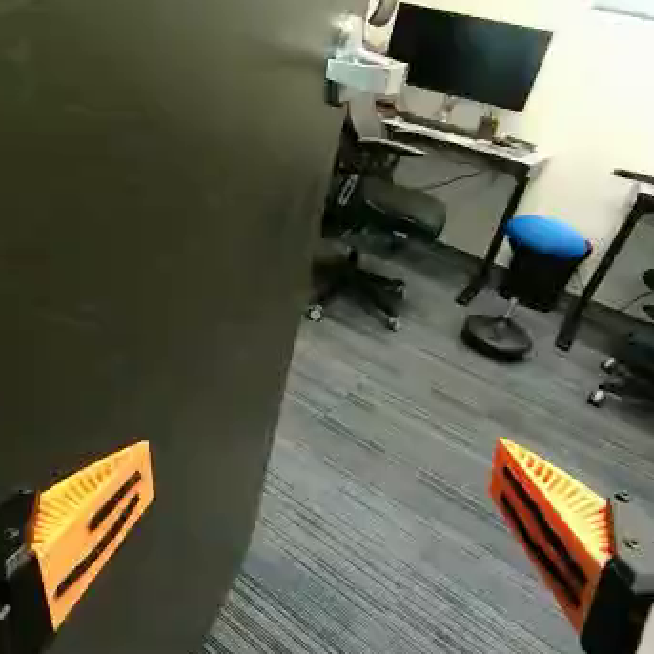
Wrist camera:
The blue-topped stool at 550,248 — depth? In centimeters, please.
Around 170.4 cm
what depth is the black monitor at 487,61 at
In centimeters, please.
Around 227.3 cm
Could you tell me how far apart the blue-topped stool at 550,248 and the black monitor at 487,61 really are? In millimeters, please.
Around 1212 mm
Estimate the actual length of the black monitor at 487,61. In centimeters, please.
Around 76.8 cm
